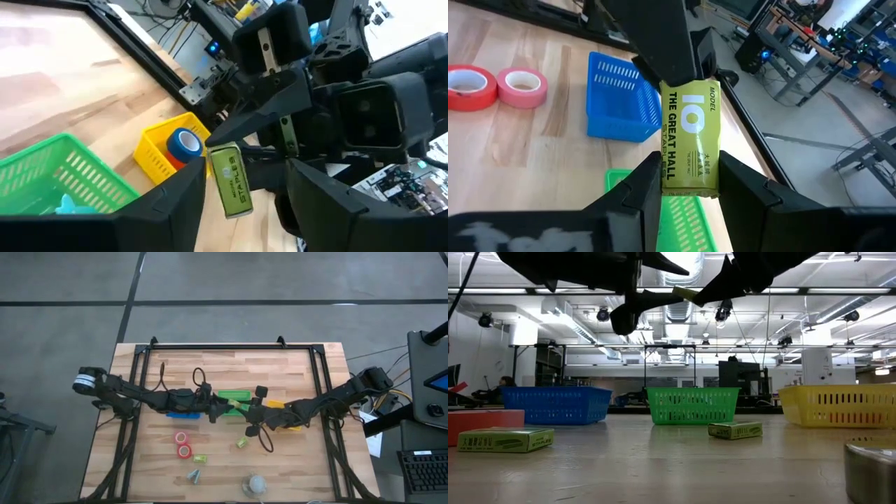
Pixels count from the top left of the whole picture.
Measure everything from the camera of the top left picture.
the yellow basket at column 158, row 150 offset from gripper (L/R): left 116mm
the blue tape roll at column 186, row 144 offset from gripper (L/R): left 80mm
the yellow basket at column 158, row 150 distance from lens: 349mm
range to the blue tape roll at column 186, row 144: 399mm
